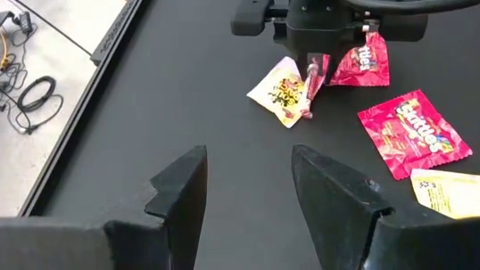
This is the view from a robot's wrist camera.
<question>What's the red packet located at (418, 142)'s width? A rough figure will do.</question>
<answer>It's about 7 centimetres across.</answer>
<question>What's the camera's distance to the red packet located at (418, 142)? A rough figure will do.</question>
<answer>Roughly 29 centimetres.</answer>
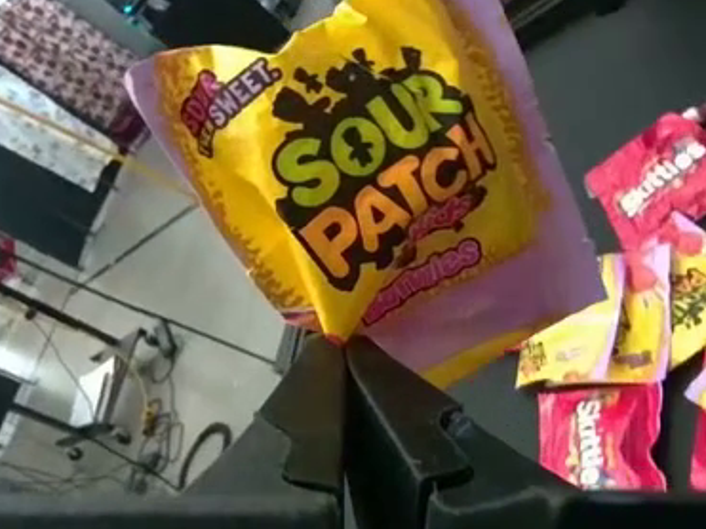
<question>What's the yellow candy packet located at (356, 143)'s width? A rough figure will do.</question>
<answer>It's about 6 centimetres across.</answer>
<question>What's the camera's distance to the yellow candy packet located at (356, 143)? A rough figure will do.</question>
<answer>Roughly 10 centimetres.</answer>
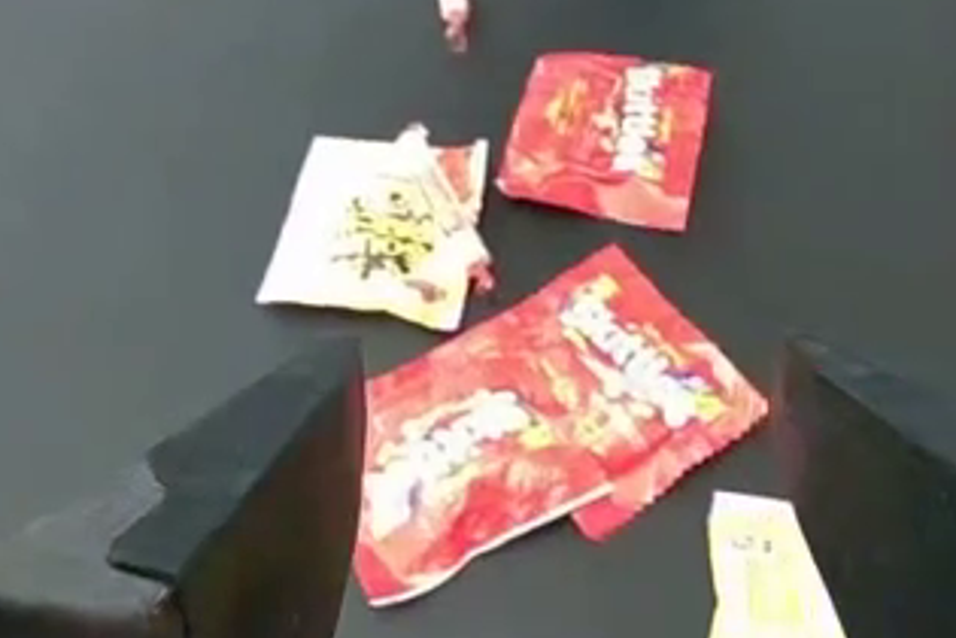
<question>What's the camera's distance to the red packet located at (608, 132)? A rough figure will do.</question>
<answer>Roughly 39 centimetres.</answer>
